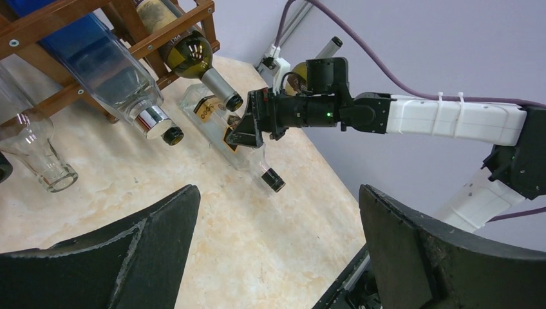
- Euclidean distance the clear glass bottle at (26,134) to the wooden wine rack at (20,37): 4 inches.
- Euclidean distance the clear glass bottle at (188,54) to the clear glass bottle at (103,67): 6 inches.
